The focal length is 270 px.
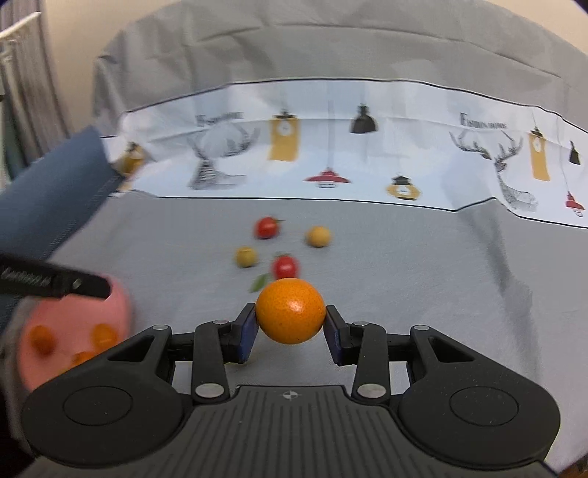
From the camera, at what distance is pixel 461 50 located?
41.2cm

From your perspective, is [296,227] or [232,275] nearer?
[232,275]

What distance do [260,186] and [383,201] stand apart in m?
0.220

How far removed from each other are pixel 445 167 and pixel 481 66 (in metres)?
0.296

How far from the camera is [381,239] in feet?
1.204

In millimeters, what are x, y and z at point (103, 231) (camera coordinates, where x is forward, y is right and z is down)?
(422, -347, -30)

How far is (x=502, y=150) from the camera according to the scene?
44.3 cm

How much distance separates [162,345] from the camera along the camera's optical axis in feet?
0.251

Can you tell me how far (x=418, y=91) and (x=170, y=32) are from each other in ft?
1.909

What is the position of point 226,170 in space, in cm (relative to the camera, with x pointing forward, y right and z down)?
(54.1, -13.5, -15.8)

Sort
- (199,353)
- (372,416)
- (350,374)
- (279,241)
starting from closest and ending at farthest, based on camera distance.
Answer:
(372,416) → (199,353) → (350,374) → (279,241)

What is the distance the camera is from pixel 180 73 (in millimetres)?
502

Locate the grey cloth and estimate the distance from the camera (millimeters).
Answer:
[404,265], 329 millimeters

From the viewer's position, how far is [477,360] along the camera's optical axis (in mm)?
61

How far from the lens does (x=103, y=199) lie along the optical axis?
1.671ft

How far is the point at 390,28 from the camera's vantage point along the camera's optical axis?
0.424 metres

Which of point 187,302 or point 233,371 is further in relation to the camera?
point 187,302

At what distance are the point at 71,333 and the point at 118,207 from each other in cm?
29.3
